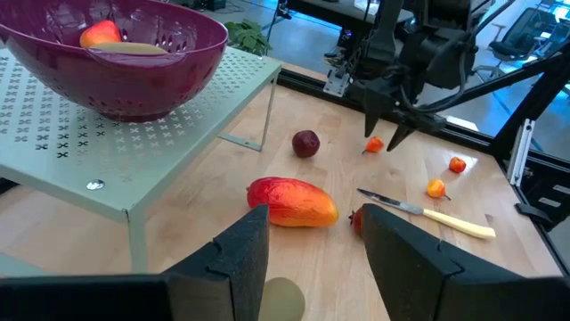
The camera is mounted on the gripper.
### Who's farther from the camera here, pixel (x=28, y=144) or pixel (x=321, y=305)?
pixel (x=321, y=305)

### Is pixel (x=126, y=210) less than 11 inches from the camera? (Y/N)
Y

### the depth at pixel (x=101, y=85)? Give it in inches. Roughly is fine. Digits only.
7

